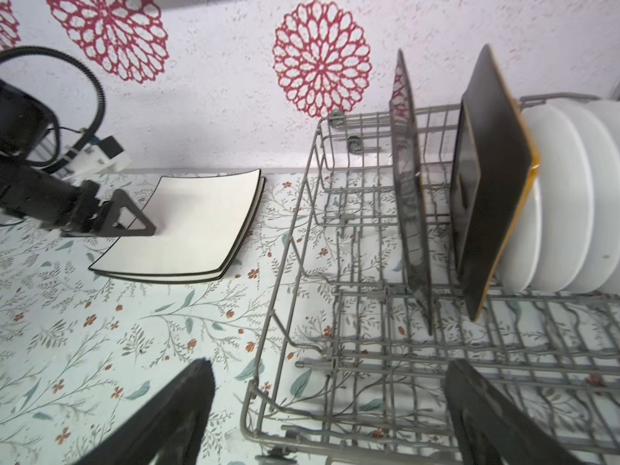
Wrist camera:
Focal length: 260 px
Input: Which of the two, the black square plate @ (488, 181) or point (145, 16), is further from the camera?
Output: point (145, 16)
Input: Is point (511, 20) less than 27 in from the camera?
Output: Yes
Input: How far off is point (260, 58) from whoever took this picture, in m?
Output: 0.454
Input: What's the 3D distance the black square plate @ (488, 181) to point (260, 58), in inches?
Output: 16.8
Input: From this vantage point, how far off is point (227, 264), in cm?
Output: 38.0
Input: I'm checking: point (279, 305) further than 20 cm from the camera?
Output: Yes
